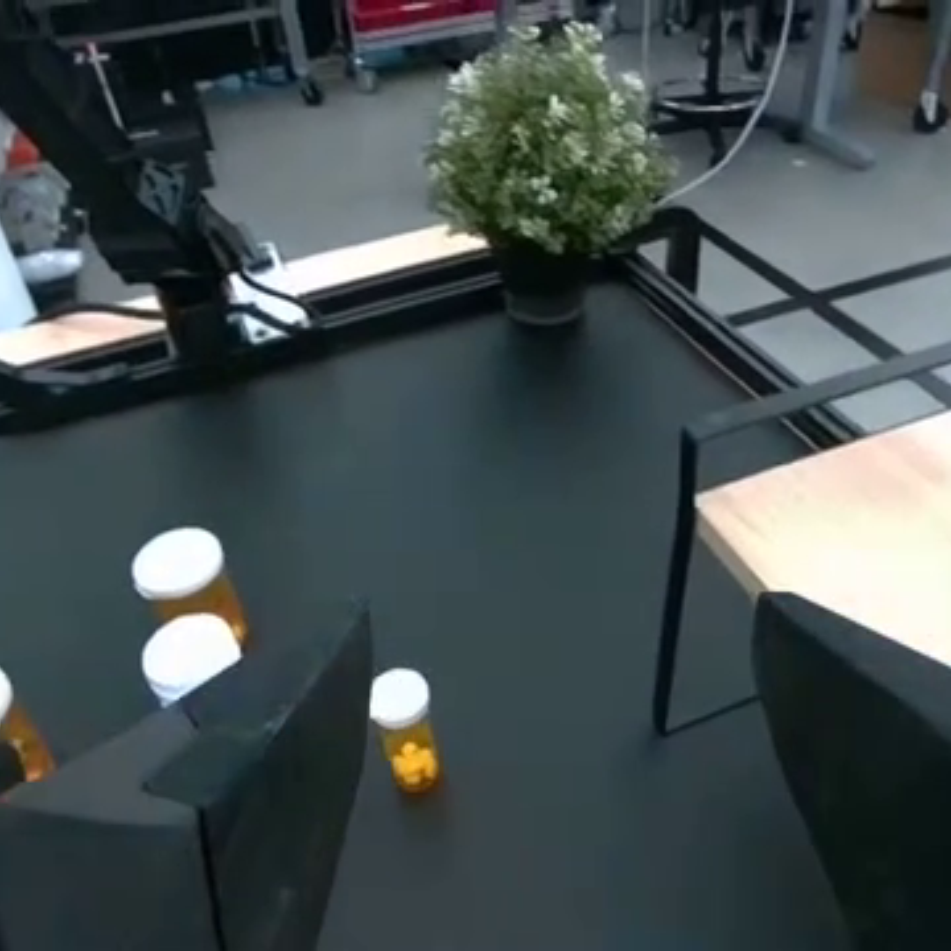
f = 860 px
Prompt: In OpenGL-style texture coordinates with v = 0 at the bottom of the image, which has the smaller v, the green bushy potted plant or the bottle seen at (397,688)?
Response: The bottle

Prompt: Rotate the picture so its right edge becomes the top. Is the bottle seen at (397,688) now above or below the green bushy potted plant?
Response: Below

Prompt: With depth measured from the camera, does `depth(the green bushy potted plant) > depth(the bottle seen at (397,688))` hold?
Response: Yes

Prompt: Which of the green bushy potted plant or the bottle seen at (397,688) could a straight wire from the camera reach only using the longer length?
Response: The green bushy potted plant

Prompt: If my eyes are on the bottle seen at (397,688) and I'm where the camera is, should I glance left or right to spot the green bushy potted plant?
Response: Right

